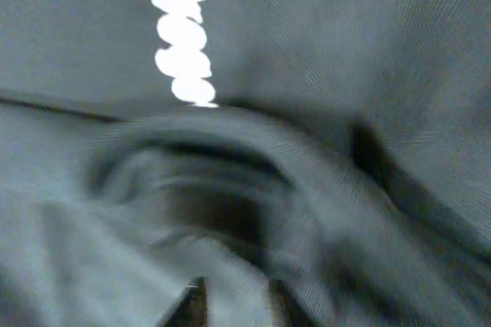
1. How much should the hand move in the plane perpendicular to the gripper's axis to point right at the black fabric seen at 370,181?
That's 4.3 centimeters right and 2.0 centimeters up.
2. What advance is still needed to bring the fingertips level with the black fabric seen at 370,181?
About 3.1 centimeters along the axis.
